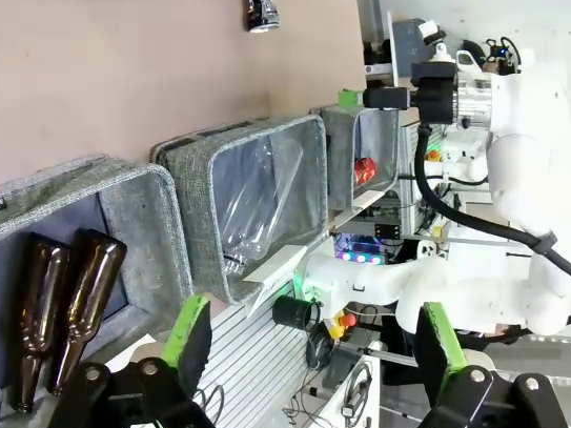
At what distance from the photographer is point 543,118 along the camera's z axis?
0.443 meters

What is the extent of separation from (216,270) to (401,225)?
5.692 feet

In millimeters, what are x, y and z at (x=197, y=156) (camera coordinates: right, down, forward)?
(-105, -68, 440)

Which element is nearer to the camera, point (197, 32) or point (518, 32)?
point (197, 32)

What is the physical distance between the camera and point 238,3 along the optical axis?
57.6 cm

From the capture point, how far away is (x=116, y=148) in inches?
17.13

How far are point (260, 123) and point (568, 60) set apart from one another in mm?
3322

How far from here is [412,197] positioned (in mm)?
1991

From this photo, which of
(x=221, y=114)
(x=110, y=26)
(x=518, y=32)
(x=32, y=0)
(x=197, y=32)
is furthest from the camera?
(x=518, y=32)

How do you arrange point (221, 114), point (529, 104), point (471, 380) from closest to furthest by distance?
1. point (471, 380)
2. point (529, 104)
3. point (221, 114)

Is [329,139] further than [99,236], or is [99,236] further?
[329,139]

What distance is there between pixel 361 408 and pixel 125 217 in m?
1.109

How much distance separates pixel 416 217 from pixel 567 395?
2.467 m

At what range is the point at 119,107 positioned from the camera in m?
0.430

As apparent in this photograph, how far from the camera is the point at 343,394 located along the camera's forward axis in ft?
3.710

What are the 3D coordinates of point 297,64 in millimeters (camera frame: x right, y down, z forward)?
(23, -304, 737)

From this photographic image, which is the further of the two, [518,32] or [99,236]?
[518,32]

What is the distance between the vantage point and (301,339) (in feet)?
3.650

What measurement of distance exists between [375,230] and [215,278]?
1.785m

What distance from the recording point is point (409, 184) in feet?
6.458

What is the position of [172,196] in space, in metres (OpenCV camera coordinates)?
(-0.117, -0.019, 0.386)

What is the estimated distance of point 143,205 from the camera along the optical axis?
16.26 inches

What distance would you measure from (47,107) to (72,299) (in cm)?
21.0
